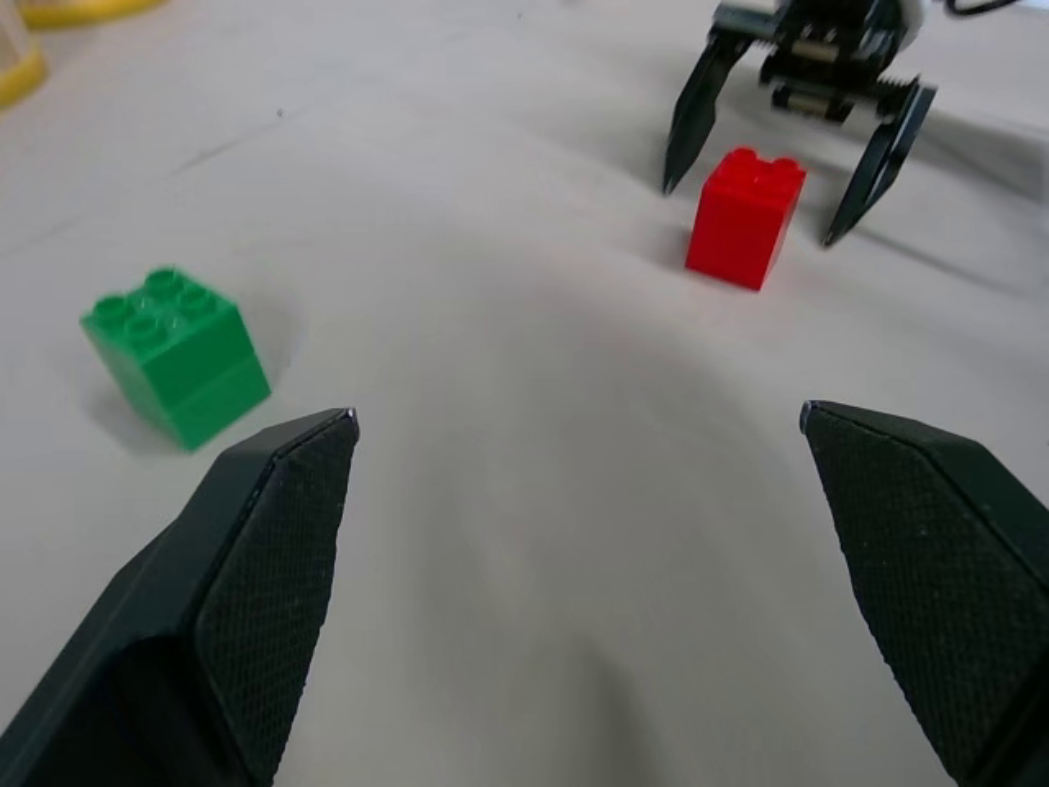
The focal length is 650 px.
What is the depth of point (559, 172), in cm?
30.9
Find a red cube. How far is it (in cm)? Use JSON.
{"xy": [748, 215], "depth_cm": 22.8}
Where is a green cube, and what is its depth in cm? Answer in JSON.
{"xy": [176, 353], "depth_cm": 17.3}
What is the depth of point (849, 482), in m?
0.09
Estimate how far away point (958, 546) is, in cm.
6.7
